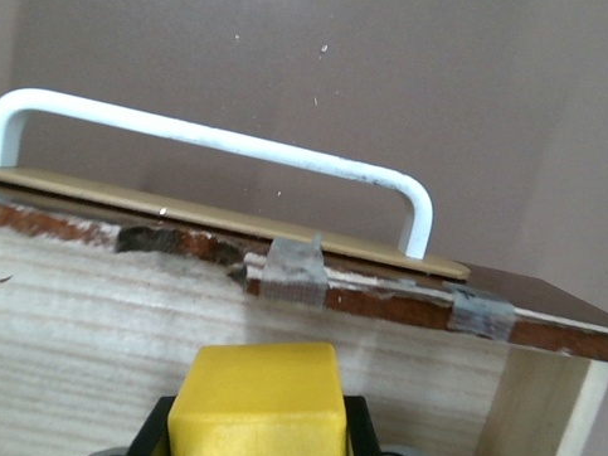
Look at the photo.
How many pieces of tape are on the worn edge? Two pieces.
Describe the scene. A white bar handle on a tan strip sits along the chipped edge of a brown surface, with grayish tape stuck over the edge. Below it is a pale wood-grain panel, and a yellow, boxy part with black sides shows at the bottom of the view.
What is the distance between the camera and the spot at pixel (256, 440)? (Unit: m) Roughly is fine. 0.13
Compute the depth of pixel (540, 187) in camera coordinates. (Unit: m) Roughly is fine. 0.34
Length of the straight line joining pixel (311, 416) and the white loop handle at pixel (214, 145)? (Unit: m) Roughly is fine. 0.10
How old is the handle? I can't tell the handle's age from the photo.
